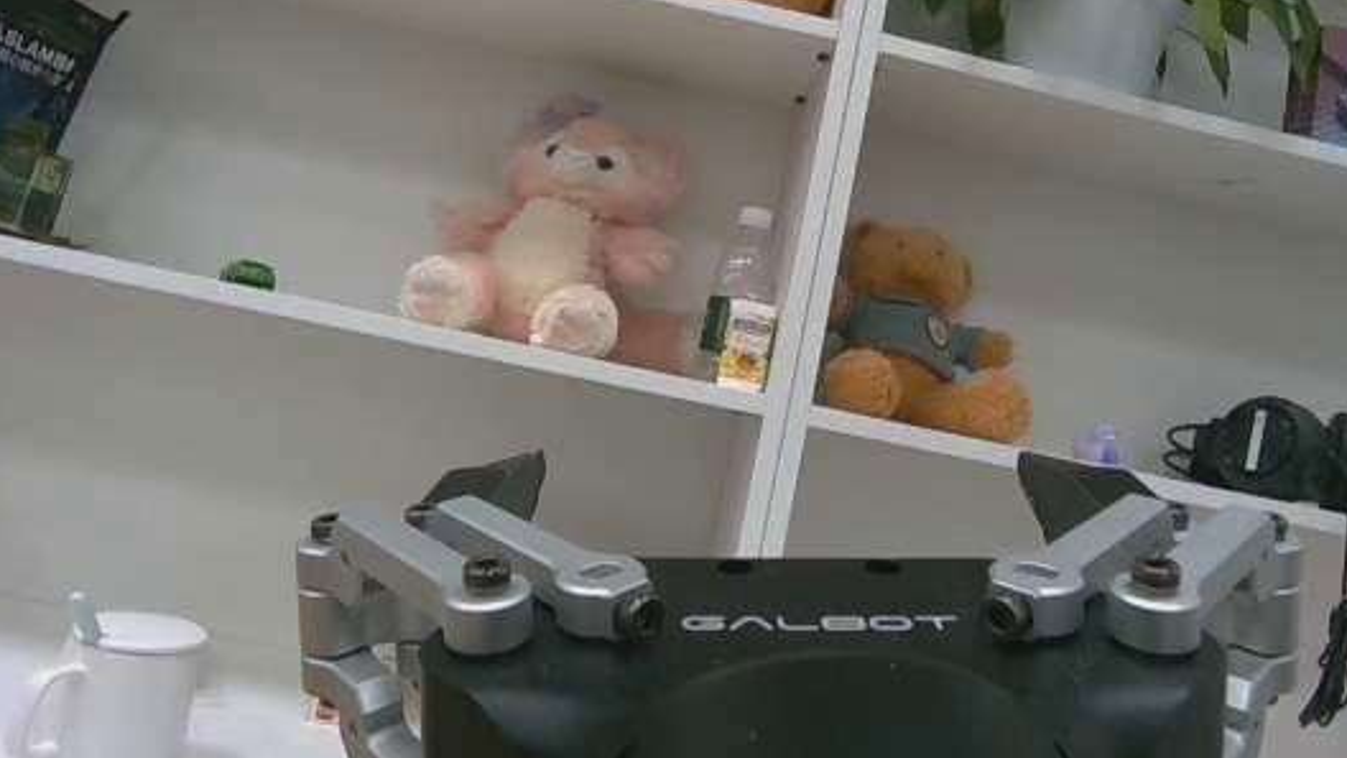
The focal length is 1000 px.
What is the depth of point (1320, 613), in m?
1.101
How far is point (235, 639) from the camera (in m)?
1.007
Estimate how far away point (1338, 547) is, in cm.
111.7
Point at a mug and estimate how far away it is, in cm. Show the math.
Location: (108, 698)
Edge pixels: (33, 687), (187, 722)
Apparent size = √((187 − 33)² + (722 − 687)²) = 158 px
Physical size ≈ 10.0 cm
Depth = focal length × physical size ÷ apparent size = 1000 × 10.0 ÷ 158 = 63.3 cm
